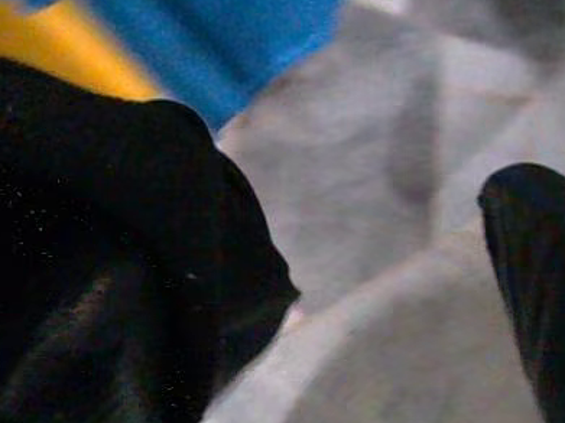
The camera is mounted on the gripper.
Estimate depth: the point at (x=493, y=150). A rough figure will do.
74cm
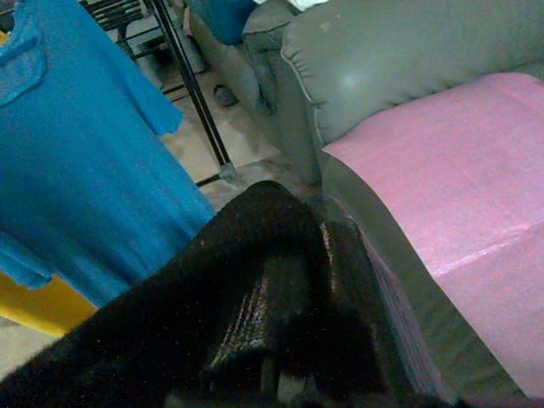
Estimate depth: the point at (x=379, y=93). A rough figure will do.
54cm
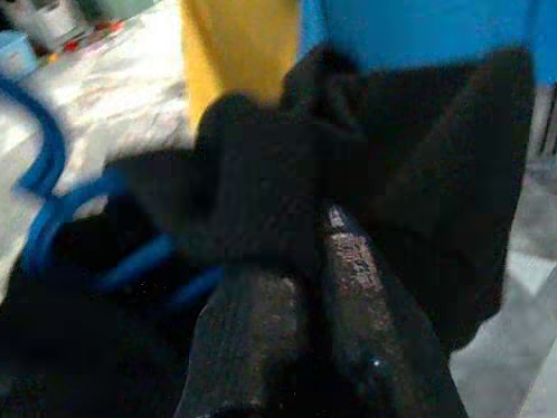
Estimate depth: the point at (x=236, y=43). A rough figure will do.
60cm
